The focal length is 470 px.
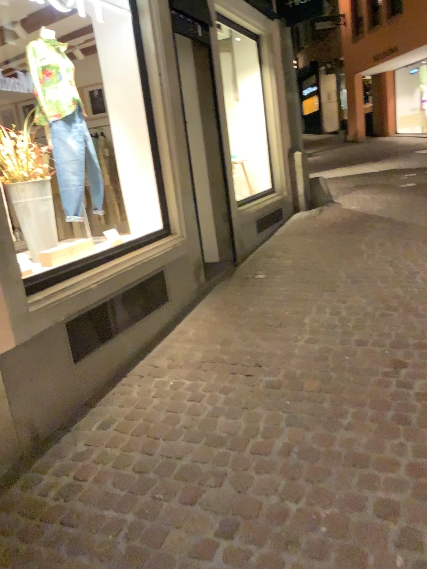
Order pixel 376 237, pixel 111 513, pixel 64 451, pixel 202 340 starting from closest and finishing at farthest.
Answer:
pixel 111 513, pixel 64 451, pixel 202 340, pixel 376 237

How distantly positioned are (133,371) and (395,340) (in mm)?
1600

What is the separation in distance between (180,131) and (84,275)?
1572mm

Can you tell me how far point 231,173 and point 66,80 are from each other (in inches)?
77.4

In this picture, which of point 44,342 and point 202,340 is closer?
point 44,342

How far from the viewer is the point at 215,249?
4.77m

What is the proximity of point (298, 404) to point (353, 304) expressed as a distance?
1304 millimetres

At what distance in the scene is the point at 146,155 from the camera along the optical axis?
3.79 metres

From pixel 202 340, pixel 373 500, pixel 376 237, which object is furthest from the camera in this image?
pixel 376 237

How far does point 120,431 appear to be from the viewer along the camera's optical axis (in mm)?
2338

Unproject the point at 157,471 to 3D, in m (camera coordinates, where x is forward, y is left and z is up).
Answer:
(2.03, 0.24, -0.80)

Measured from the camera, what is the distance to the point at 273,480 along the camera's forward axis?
1.87 metres

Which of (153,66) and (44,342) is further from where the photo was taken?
(153,66)

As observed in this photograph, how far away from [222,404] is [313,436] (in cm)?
53

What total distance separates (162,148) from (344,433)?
8.39 ft

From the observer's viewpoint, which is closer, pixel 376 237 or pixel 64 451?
pixel 64 451

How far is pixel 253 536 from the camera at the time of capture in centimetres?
164

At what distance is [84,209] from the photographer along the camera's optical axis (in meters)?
3.55

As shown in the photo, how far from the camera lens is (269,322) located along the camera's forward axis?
10.9 feet

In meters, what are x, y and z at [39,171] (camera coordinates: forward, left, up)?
(3.20, 1.18, 0.77)

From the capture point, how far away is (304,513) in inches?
66.8

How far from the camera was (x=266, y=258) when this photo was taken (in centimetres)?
481

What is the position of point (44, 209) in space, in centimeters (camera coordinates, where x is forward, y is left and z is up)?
(323, 116, 52)
